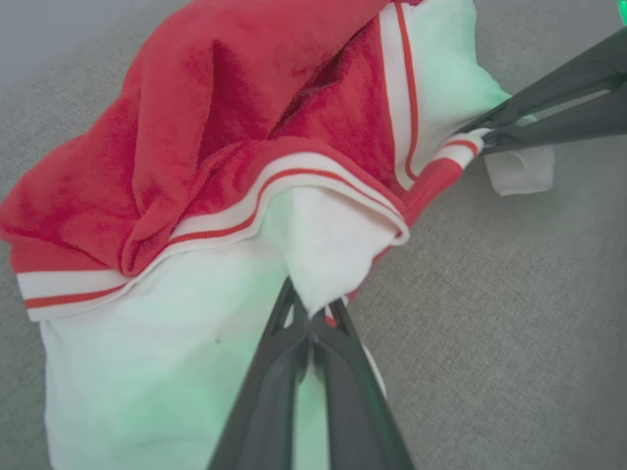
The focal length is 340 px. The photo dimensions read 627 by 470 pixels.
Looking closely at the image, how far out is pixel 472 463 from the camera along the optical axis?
0.152m

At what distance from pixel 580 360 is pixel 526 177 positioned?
10.5 cm

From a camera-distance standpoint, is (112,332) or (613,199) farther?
(613,199)

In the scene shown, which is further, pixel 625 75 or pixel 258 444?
pixel 625 75

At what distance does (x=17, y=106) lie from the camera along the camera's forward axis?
0.631ft

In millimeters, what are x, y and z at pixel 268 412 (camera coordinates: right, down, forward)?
(-8, 32, 62)

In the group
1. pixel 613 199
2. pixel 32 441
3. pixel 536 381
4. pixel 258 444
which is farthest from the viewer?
pixel 613 199

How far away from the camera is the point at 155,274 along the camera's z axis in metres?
0.134

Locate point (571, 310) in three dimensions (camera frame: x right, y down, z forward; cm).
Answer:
(14.8, 4.3, 19.3)

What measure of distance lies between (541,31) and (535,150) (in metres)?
0.203

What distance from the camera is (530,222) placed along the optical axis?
20.9cm

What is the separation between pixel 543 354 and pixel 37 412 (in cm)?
23.4

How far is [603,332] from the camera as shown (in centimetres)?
19.3

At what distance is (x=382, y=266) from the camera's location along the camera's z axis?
0.176m

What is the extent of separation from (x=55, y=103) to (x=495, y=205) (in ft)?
0.888

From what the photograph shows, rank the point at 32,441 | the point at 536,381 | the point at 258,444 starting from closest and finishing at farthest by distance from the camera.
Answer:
the point at 258,444 → the point at 32,441 → the point at 536,381

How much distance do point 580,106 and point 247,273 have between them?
6.62 inches

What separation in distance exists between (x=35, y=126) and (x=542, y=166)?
28.6 centimetres

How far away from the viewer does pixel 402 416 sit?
0.499 feet

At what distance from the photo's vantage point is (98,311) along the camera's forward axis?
134 millimetres

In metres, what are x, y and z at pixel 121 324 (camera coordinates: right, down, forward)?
(-0.073, 0.034, 0.130)

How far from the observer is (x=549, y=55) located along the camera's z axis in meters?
0.286

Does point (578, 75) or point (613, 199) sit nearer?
point (578, 75)
